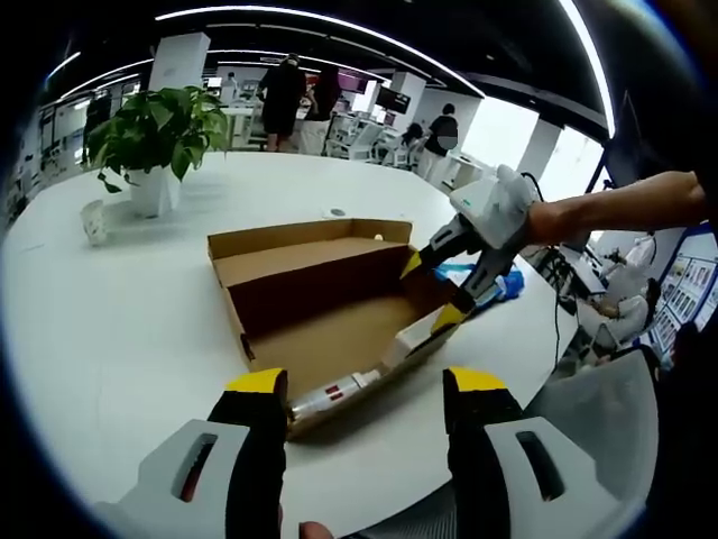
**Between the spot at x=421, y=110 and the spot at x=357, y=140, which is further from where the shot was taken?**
the spot at x=421, y=110

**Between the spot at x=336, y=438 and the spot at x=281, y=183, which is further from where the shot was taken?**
the spot at x=281, y=183

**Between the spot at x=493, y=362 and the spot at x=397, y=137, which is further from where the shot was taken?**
the spot at x=397, y=137

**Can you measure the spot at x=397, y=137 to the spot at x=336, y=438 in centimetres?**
around 357.7 cm

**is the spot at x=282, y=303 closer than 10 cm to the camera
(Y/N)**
N

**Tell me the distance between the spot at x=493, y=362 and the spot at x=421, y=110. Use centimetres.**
around 758.4 cm

